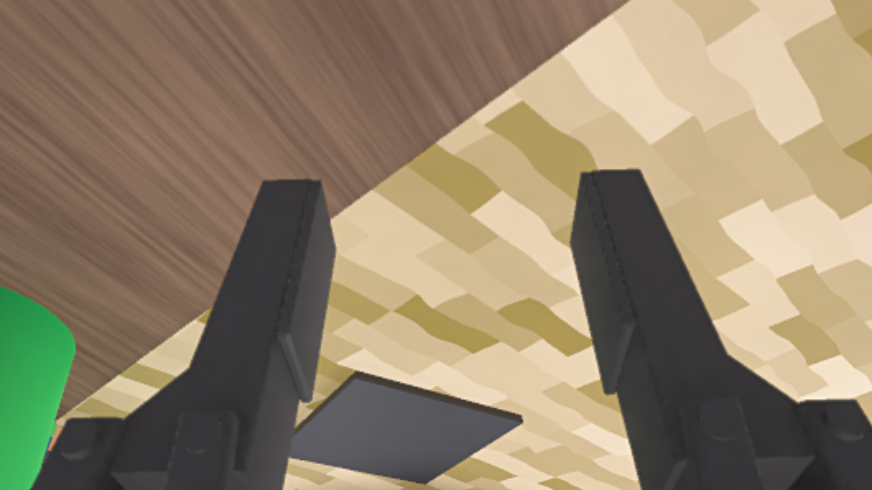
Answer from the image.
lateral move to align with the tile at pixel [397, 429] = 2 cm left
